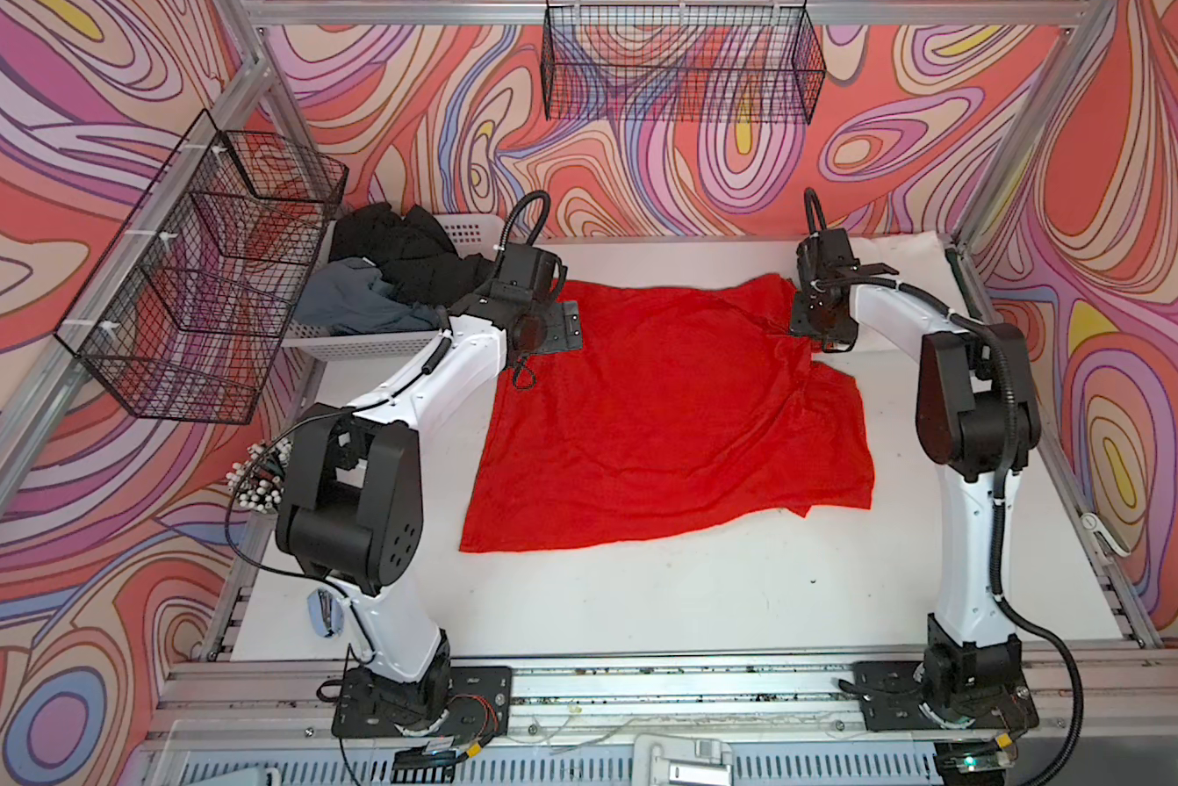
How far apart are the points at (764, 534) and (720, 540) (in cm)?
6.4
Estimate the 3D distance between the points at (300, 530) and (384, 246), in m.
0.683
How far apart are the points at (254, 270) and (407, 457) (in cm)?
64.4
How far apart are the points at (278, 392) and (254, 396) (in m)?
0.414
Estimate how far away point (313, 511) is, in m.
0.484
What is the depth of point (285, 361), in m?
1.057
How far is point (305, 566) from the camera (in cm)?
49.9
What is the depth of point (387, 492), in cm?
47.4
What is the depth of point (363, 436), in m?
0.508
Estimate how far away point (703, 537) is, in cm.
88.3
